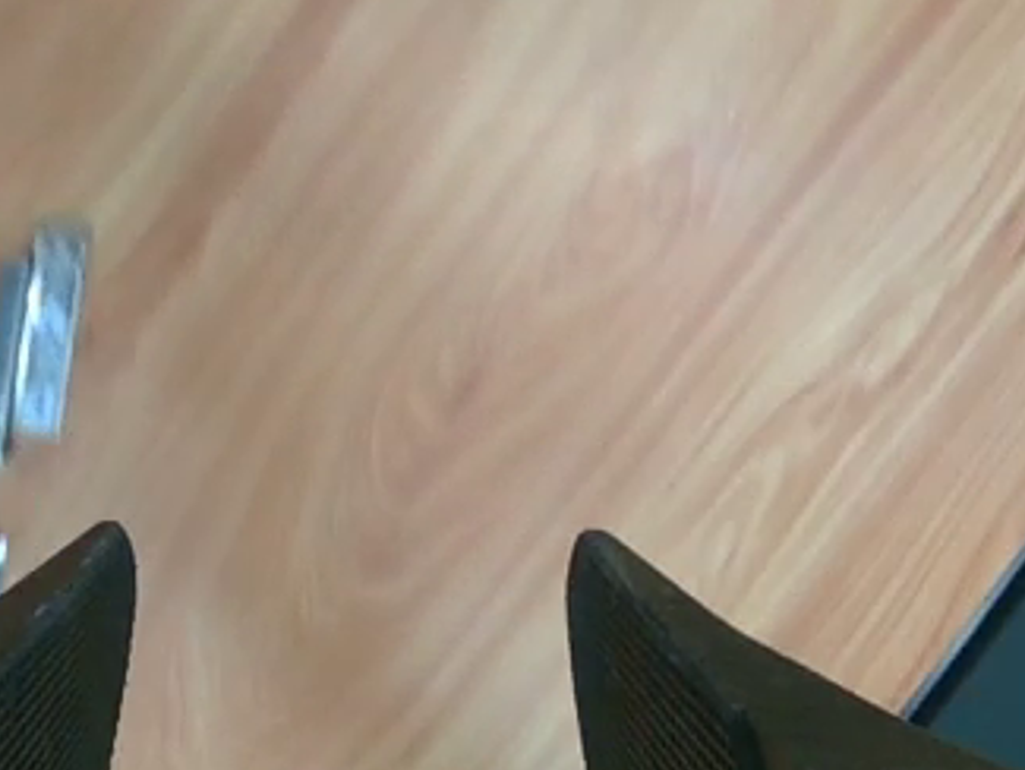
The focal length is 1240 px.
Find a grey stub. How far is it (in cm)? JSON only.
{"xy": [39, 285], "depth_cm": 33.0}
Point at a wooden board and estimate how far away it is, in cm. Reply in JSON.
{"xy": [692, 96], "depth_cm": 34.8}
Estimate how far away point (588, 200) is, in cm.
34.9
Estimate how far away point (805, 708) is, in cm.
9.4
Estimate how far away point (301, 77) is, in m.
0.337
